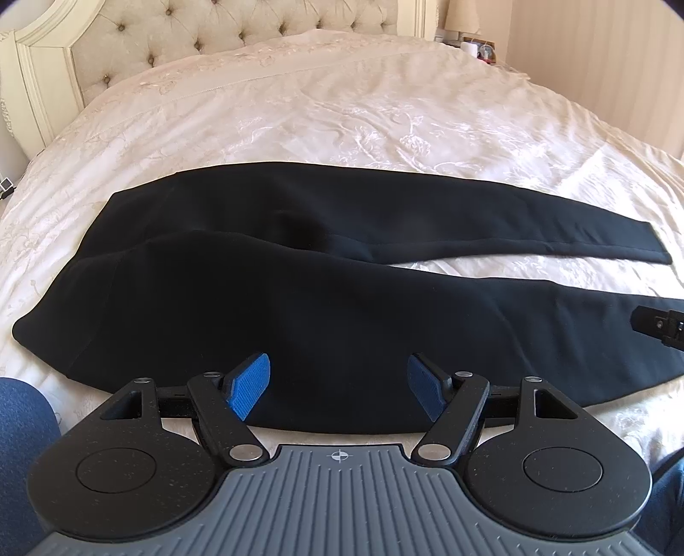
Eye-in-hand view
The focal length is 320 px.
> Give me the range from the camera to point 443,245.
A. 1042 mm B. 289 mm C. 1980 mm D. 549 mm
B. 289 mm
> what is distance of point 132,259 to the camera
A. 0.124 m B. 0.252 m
B. 0.252 m
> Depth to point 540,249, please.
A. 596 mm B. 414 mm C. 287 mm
C. 287 mm
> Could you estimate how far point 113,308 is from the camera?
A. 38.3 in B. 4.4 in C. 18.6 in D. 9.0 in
D. 9.0 in
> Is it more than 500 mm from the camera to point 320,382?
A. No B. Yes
A. No
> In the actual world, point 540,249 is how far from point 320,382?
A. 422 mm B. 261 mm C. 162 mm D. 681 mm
B. 261 mm
